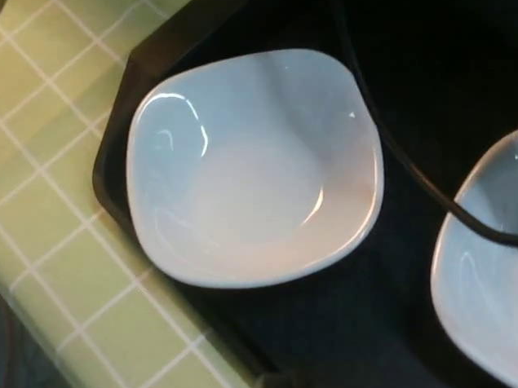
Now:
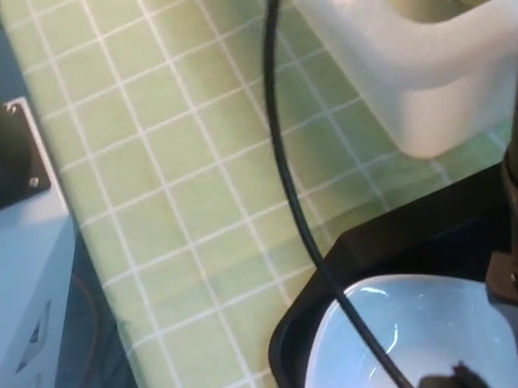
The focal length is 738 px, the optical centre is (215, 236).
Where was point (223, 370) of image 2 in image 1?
[58, 223]
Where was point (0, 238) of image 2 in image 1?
out of view
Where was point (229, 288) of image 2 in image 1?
[46, 148]
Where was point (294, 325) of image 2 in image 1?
[111, 153]
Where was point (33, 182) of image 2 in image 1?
out of view
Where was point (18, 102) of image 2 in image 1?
out of view
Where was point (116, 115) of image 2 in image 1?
out of view
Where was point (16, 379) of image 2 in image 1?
out of view
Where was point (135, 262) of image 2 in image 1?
out of view
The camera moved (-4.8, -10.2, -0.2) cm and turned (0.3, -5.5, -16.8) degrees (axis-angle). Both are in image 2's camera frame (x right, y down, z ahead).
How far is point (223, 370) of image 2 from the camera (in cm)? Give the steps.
In image 1: (58, 223)
Lens distortion: small
With the camera's turn undone = (58, 223) rotated by (-0.3, 5.5, 16.8) degrees = (140, 193)
Shift in y = 193 - 370 = -177 px
Pixels from centre = 193 - 236 = -43 px
Depth = (focal length · move down - pixels from centre · move ahead) / shift = (738 · (-10.2) - (-43) · (-0.2)) / (-177) = (-7527.6 - 8.6) / (-177) = -7536.2 / (-177) = 42.6 cm
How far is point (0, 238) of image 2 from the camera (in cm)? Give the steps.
In image 1: out of view, so can't triangulate
Depth by eye ≈ 51.8 cm
